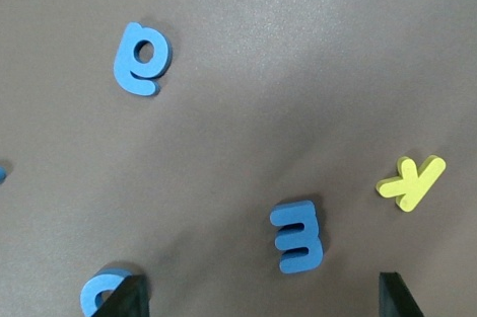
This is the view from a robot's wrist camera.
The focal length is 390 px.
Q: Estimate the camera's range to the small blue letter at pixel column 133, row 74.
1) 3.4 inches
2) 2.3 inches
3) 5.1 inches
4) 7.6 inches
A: 4
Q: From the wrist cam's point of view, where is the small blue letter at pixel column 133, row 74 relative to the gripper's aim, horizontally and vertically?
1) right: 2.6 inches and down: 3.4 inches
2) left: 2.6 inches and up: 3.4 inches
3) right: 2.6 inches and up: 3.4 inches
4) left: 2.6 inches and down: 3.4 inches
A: 2
